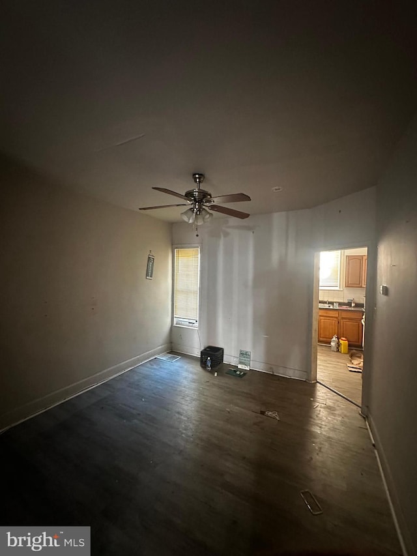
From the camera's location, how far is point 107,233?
3.47 metres

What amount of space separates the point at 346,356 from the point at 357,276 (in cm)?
181

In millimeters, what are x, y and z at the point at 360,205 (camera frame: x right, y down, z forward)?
(1872, -890, 2779)

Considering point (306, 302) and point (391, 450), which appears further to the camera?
point (306, 302)

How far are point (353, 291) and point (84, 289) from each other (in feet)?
18.6

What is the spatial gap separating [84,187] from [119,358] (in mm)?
2655

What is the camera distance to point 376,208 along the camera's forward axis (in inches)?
101

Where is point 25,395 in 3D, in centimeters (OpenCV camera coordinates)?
(-208, 133, 257)

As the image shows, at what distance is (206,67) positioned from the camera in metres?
1.16

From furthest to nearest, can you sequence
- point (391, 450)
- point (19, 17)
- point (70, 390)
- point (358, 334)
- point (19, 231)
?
point (358, 334)
point (70, 390)
point (19, 231)
point (391, 450)
point (19, 17)

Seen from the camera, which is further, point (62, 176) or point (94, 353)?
point (94, 353)

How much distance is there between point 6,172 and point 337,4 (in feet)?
9.72

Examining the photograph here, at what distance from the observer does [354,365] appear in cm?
412

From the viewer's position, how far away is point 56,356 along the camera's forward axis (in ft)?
9.40

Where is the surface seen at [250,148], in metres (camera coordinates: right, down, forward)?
(0.35, -1.08, 1.89)

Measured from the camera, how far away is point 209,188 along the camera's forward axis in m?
2.77

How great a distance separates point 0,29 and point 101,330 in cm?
320

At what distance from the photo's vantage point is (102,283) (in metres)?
3.47

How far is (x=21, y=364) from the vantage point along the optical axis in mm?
2523

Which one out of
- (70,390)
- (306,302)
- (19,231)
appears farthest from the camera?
(306,302)

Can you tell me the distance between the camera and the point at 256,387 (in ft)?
11.1

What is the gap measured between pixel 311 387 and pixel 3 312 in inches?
159

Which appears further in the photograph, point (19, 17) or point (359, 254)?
point (359, 254)
